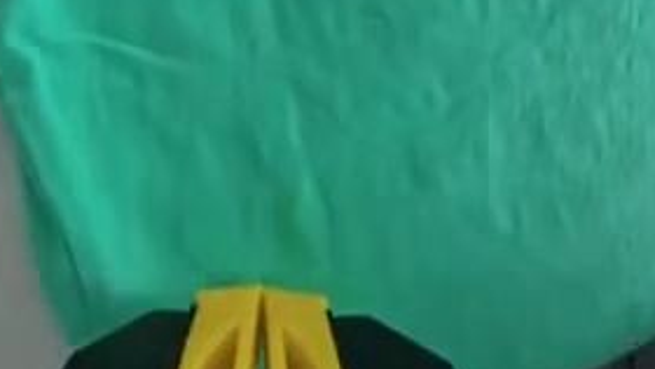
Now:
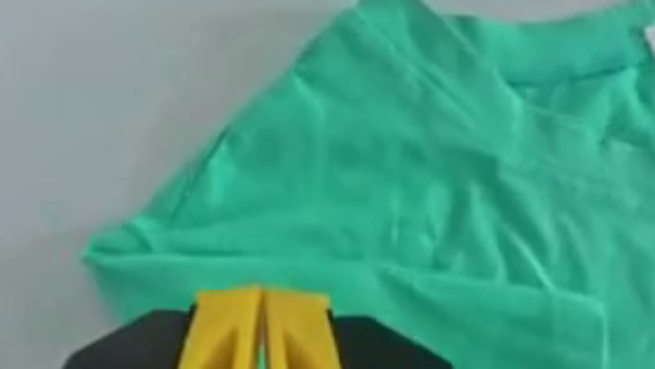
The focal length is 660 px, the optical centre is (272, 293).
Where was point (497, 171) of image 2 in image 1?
out of view
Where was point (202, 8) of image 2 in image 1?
out of view
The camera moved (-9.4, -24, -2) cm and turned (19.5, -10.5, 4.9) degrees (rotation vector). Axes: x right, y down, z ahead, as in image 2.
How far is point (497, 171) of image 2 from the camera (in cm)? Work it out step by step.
Match in image 1: out of view, so can't triangulate
Depth by eye ≈ 23.2 cm
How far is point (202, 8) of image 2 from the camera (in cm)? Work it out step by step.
Match in image 1: out of view, so can't triangulate
Depth by eye ≈ 24.1 cm
